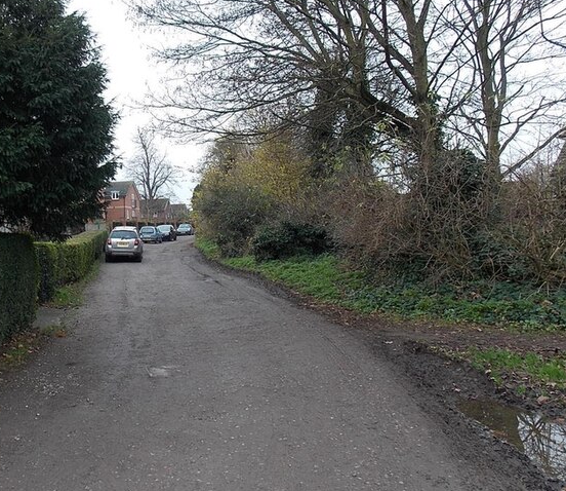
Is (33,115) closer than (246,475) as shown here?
No

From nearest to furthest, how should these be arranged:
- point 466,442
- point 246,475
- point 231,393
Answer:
point 246,475
point 466,442
point 231,393

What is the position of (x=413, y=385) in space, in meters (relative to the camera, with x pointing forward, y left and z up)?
(5.61, -1.46, -1.56)

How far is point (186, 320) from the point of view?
30.7 feet

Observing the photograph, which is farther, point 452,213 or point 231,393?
point 452,213

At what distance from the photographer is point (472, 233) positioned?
1005 cm

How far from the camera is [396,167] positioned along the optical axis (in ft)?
35.2

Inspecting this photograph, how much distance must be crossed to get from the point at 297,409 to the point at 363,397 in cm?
80

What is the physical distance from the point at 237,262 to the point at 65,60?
46.3 feet

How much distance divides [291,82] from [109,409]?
29.3 feet

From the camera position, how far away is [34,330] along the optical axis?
7919 mm

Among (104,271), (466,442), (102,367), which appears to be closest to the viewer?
(466,442)

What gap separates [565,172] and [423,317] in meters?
3.55

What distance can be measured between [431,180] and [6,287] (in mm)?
7787

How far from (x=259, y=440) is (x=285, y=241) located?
13.4 m

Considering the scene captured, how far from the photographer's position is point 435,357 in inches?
260

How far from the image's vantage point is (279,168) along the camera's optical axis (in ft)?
68.0

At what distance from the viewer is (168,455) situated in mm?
3786

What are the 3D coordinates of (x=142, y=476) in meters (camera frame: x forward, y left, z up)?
(3.45, 0.98, -1.59)

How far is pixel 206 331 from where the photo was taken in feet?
27.6

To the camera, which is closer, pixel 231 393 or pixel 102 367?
pixel 231 393

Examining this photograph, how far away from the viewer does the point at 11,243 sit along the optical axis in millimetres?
6671

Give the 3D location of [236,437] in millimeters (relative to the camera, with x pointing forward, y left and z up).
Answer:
(4146, 387, -1584)
